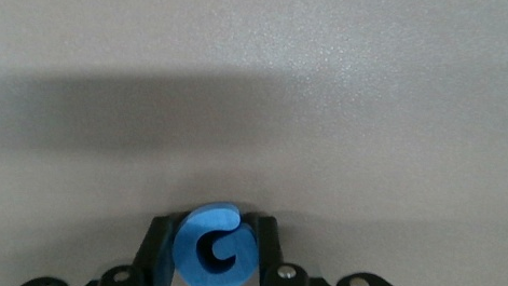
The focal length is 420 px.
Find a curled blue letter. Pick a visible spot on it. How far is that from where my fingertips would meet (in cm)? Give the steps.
Where the fingertips would meet: pixel (214, 238), depth ≈ 16.4 cm
Curled blue letter: pixel (214, 246), depth ≈ 15.1 cm
Ahead = object depth − fingertip depth = 15.1 − 16.4 = -1.3 cm
Right of the fingertips ≈ 0.1 cm
Down from the fingertips ≈ -0.2 cm
Total distance = √(ahead² + right² + down²) = √((-1.3)² + 0.1² + (-0.2)²) = 1.3 cm
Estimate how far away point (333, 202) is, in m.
0.158
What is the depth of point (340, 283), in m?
0.110
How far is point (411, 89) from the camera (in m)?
0.157
